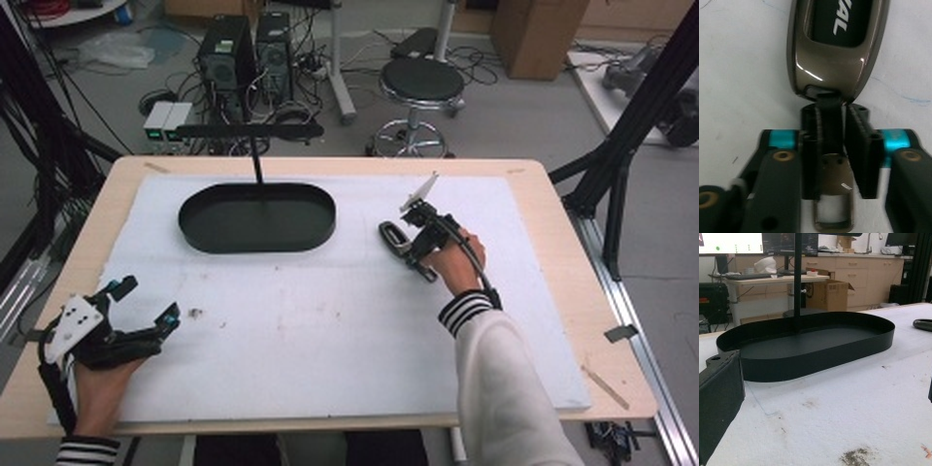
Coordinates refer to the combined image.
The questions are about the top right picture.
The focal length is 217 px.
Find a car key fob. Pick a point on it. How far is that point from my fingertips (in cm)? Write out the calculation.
Where the fingertips would meet: at (827, 125), depth ~ 11.2 cm
Car key fob: at (837, 39), depth ~ 8.0 cm
Forward = object depth - fingertip depth = 8.0 - 11.2 = -3.2 cm
Right of the fingertips ~ 0.1 cm
Down from the fingertips ~ -3.4 cm
Total distance = sqrt(forward**2 + right**2 + down**2) = sqrt((-3.2)**2 + 0.1**2 + (-3.4)**2) = 4.7 cm
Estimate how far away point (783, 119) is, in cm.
11.0
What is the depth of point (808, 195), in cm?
7.9
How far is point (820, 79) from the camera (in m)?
0.080
